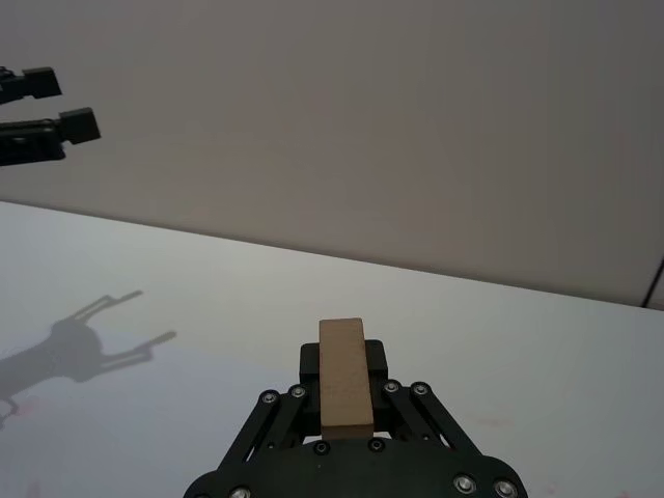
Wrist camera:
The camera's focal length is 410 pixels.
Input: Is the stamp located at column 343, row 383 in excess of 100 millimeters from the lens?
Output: yes
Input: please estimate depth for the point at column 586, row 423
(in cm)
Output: That's 30 centimeters.
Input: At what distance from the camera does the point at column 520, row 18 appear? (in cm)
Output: Its depth is about 32 centimeters.
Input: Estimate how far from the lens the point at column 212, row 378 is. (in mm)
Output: Approximately 338 millimeters.
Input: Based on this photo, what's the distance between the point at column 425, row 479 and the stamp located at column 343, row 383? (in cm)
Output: The distance is about 5 centimeters.
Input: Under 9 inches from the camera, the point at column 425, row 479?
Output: yes
